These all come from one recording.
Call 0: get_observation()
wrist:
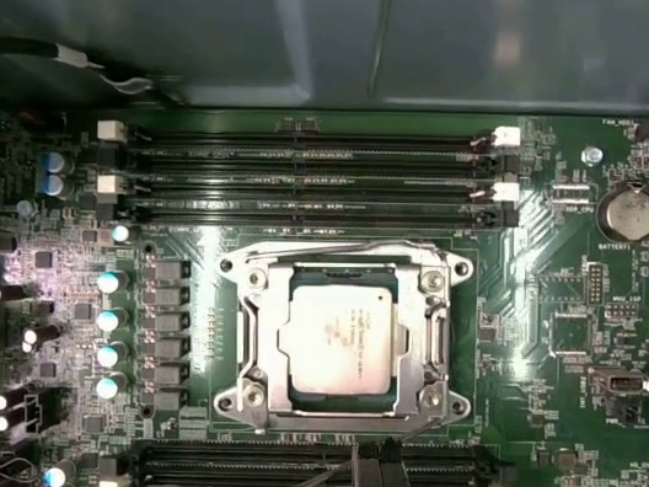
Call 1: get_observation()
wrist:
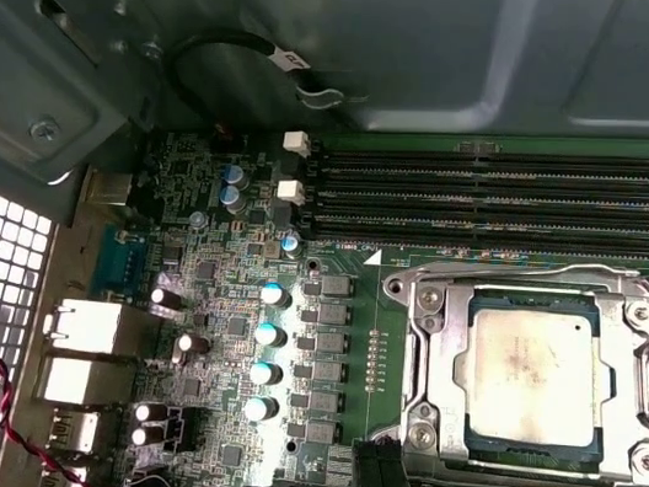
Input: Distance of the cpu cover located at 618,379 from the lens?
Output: approximately 15.1 cm
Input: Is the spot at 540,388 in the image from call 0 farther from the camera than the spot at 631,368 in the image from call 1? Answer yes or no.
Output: yes
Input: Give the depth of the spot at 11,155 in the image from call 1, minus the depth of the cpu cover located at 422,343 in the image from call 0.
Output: -4.3 cm
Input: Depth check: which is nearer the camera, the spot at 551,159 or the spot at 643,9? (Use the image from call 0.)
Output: the spot at 643,9
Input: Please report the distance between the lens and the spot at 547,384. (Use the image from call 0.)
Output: approximately 19.2 cm
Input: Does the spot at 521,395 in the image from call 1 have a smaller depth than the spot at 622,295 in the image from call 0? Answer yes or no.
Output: yes
